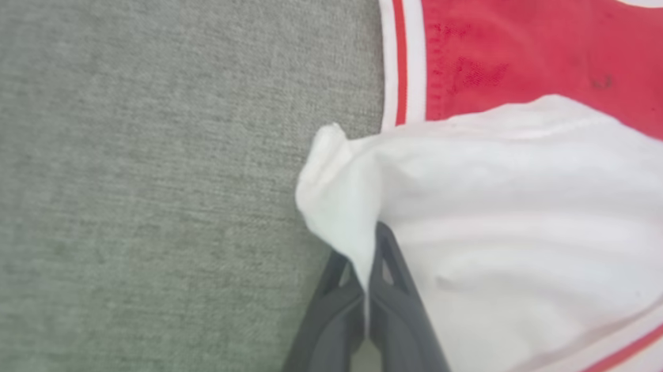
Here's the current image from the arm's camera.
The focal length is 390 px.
(1) Can you tell how far the surface at [206, 213] is from the camera? Round it.
Solution: About 11 centimetres
(2) How far does the surface at [175, 248] sit from the surface at [505, 51]? Round it.
Solution: About 13 centimetres
(3) Estimate how far from the lens the surface at [117, 95] is. Round it.
Solution: About 11 centimetres
(4) How far is the surface at [0, 80] located from the surface at [117, 95]? Round it.
Solution: About 3 centimetres
(5) How long would a straight line from the surface at [206, 213] to the surface at [313, 85] be? Round it.
Solution: About 5 centimetres
(6) what is distance of the surface at [0, 80] to the camera
Round it.
Solution: About 11 centimetres
